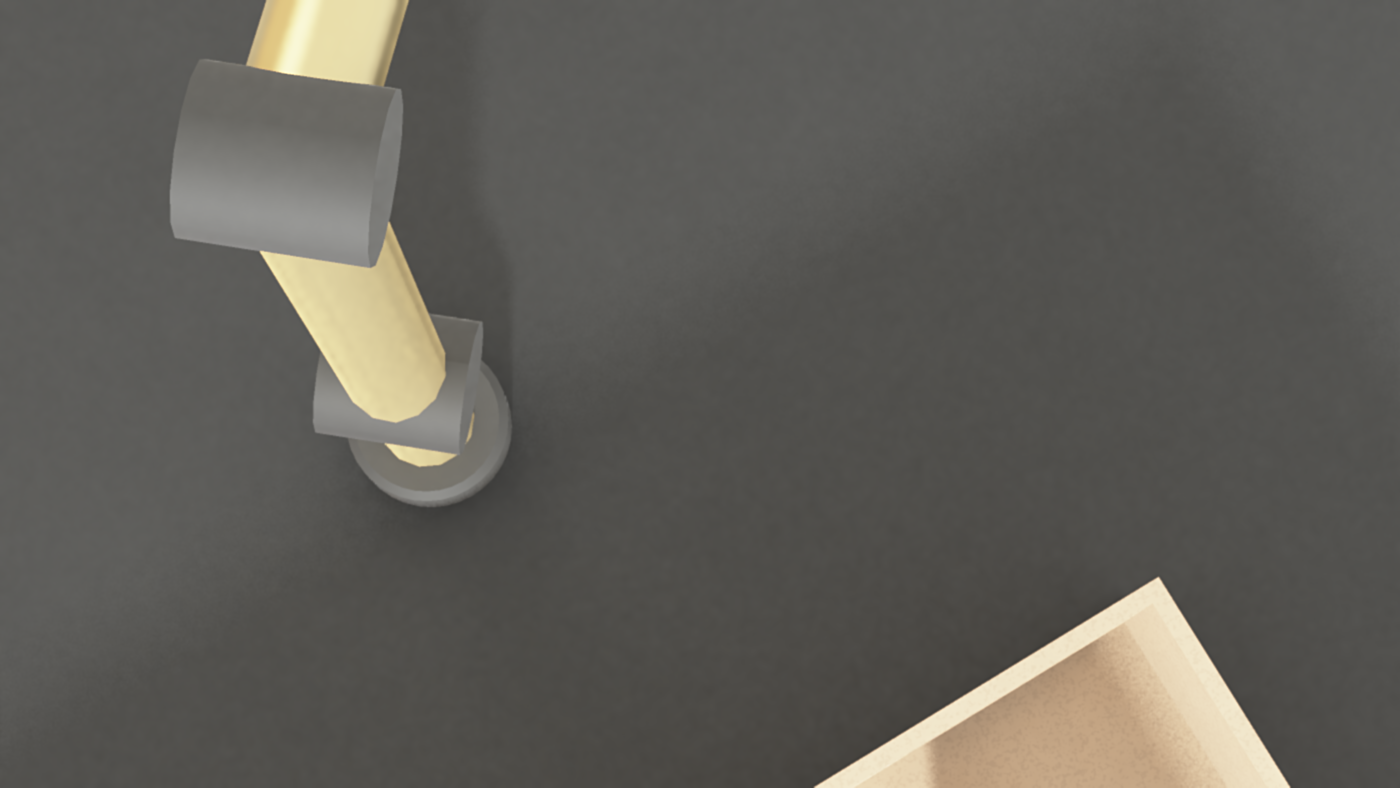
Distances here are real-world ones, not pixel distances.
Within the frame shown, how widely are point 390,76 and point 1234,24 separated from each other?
0.403 metres

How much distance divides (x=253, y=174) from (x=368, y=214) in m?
0.037

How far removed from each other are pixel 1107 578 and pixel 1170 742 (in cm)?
8.1

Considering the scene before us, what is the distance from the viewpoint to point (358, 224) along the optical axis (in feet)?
3.706

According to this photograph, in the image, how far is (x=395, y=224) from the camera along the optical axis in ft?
5.735

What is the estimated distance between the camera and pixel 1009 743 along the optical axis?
171.1cm

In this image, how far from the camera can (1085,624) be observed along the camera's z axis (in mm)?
1601

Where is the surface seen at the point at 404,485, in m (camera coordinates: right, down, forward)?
(-0.136, 0.042, 1.696)

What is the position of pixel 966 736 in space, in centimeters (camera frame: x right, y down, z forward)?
(12.4, 15.9, 171.1)

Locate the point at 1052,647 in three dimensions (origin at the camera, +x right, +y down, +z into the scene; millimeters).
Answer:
(153, 110, 1599)

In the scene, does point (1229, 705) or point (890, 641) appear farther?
point (890, 641)

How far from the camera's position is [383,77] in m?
1.169

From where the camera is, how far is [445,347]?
5.036 ft

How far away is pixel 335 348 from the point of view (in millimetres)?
1369

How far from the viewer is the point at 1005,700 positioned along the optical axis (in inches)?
67.45

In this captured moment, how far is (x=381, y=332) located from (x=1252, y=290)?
54.5 centimetres

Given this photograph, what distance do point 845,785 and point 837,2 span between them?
393 mm

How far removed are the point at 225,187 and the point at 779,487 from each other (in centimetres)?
63.8

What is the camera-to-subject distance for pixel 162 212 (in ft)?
5.740

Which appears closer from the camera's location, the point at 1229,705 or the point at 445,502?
the point at 1229,705
